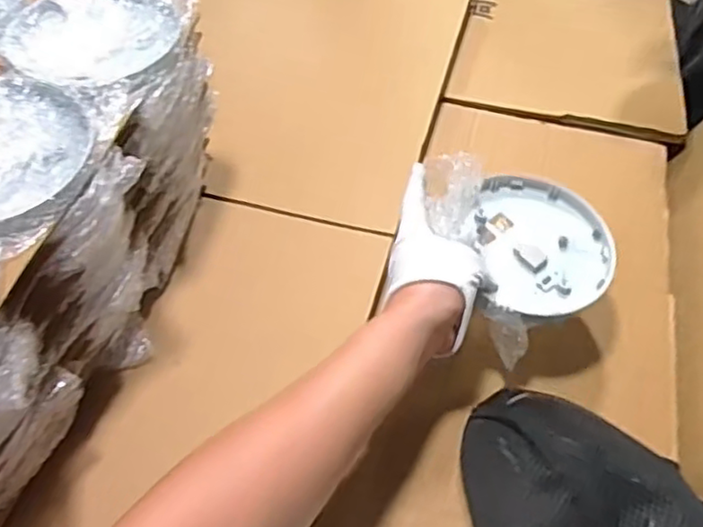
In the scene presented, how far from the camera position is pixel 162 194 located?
1.695 feet

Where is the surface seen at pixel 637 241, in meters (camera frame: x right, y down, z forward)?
(0.268, -0.023, 0.666)

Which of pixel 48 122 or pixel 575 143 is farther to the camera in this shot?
pixel 575 143

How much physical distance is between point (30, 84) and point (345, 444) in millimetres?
330

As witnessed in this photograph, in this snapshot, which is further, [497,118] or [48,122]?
[497,118]

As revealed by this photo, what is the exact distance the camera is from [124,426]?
0.497 meters

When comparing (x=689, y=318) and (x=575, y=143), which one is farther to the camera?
(x=575, y=143)

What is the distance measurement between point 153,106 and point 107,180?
7.6 cm

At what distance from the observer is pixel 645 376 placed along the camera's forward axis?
585mm

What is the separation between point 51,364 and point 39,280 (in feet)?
0.203

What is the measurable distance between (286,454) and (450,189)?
26.2cm

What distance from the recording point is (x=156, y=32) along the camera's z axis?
48.7cm

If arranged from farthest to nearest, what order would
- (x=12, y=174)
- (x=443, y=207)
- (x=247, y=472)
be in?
(x=443, y=207) → (x=12, y=174) → (x=247, y=472)

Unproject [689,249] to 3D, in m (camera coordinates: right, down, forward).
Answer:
(0.309, -0.015, 0.655)

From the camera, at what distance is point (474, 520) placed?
1.603ft

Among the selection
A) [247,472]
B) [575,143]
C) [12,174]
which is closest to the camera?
[247,472]

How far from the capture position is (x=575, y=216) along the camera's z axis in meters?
0.579

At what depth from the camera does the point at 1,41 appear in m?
0.449

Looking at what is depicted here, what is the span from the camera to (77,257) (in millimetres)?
402

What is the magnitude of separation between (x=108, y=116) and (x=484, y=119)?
464 millimetres

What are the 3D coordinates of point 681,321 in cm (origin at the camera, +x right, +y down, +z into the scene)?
(28.0, 5.0, 61.2)

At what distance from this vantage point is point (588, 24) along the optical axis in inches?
33.92

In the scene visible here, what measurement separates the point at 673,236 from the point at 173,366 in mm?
501
